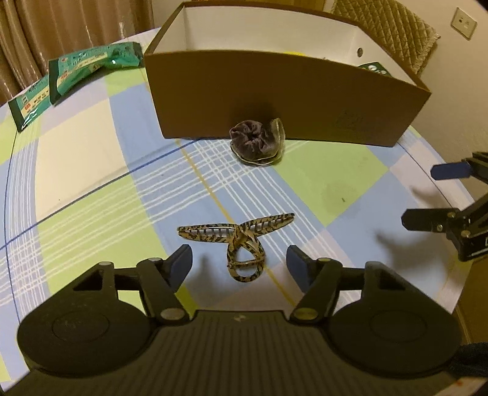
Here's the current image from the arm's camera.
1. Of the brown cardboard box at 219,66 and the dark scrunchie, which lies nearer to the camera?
The brown cardboard box.
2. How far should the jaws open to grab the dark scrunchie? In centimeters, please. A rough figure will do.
About 4 cm.
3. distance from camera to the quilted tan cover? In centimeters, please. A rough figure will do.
About 45 cm.
